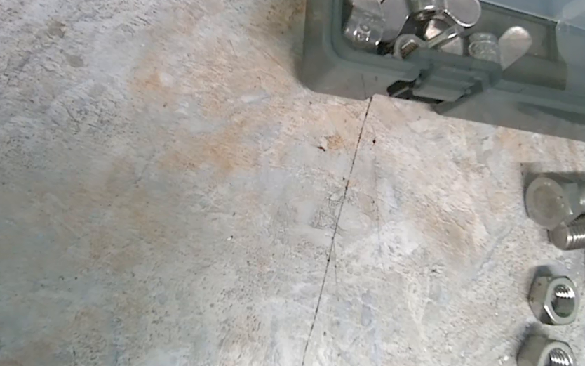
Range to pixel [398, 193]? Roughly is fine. about 0.22 m
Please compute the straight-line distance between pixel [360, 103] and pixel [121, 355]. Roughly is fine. about 0.14 m
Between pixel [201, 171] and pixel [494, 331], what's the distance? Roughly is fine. about 0.16 m
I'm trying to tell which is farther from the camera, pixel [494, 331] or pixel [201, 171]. pixel [494, 331]
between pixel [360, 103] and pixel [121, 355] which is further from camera pixel [360, 103]
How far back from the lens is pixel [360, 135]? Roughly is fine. about 0.22 m
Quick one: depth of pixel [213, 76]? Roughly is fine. about 0.20 m
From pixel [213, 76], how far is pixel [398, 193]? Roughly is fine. about 0.10 m
